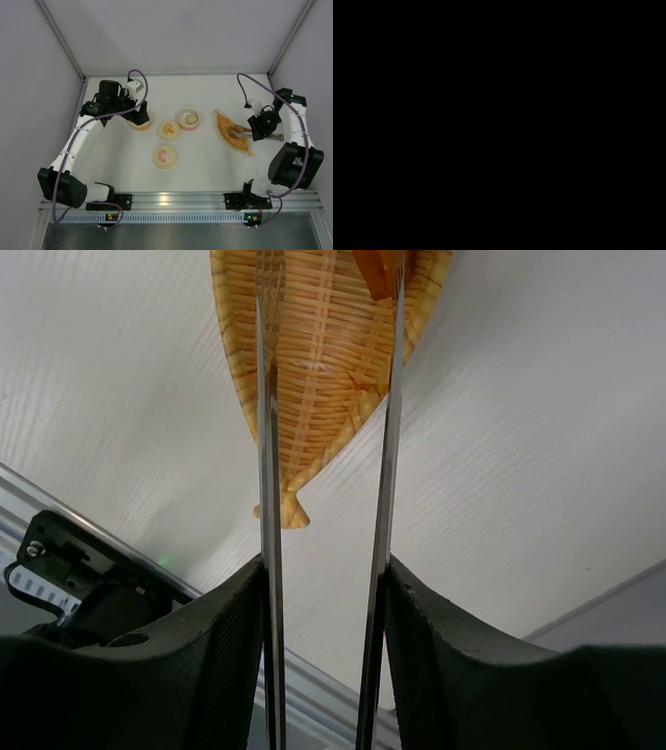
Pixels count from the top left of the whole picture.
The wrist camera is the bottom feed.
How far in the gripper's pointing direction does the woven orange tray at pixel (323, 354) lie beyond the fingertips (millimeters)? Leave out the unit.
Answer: 120
